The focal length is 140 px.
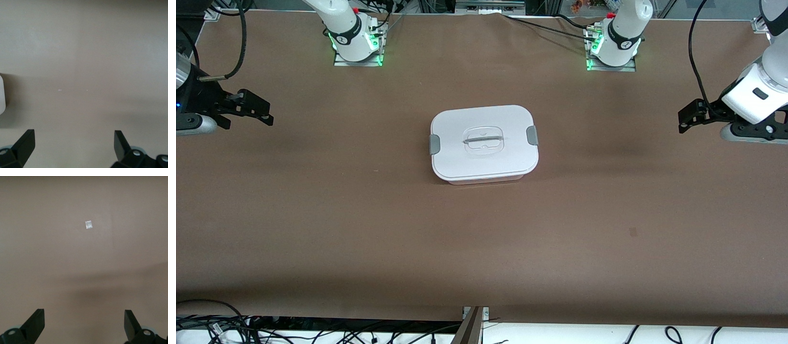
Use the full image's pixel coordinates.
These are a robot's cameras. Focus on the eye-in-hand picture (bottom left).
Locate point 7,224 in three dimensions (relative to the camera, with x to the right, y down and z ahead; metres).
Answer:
(-0.317, -0.145, 0.582)

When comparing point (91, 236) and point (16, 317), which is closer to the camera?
point (91, 236)

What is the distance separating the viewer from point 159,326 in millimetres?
568

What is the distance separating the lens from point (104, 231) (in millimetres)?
538

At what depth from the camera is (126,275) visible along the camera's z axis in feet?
1.813

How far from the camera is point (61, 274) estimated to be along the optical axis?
0.583 meters

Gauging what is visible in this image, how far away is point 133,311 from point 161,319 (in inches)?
5.10

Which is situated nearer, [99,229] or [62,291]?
[99,229]

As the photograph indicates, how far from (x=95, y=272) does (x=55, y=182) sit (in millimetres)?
387

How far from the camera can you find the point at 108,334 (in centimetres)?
59.9

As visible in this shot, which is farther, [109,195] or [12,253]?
[12,253]

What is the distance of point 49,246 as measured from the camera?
57.3cm

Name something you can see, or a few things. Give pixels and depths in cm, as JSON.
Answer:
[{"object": "small pale scrap", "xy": [89, 224], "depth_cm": 54.2}]

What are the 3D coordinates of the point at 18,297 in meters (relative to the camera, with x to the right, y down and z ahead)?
(-0.289, 0.168, 0.620)

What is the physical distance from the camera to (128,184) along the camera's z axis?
506mm

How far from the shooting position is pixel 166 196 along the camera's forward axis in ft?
1.623

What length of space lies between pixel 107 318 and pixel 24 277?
15.91 inches

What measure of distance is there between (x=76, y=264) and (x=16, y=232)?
28.2 cm
